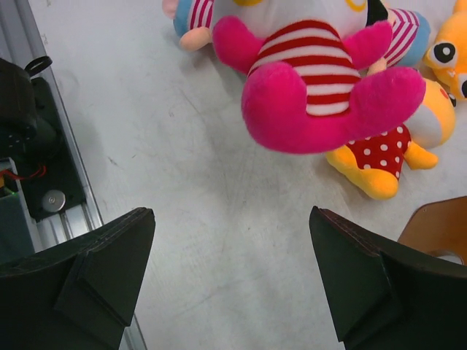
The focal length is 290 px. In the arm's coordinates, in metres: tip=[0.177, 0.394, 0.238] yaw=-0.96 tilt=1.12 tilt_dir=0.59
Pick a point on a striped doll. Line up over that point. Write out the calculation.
Striped doll: at (192, 14)
Where the gripper would land: (221, 233)
Error right in the image ≈ -0.043 m
Error up in the image ≈ 0.287 m
Image right, in the arm's axes = (cos(yaw), sin(yaw)) = (cos(-0.96), sin(-0.96)) = (0.574, -0.819)
Image up, in the arm's axes = (-sin(yaw), cos(yaw)) = (0.819, 0.574)
Move = error right * image right + error up * image up = -0.043 * (0.574, -0.819) + 0.287 * (0.819, 0.574) = (0.210, 0.200) m
New position = tip + move = (0.177, 0.394) + (0.210, 0.200) = (0.387, 0.594) m
Distance to move = sqrt(0.210^2 + 0.200^2) = 0.290 m
Lined up to begin with (within 0.02 m)? 0.290 >= 0.02, so no
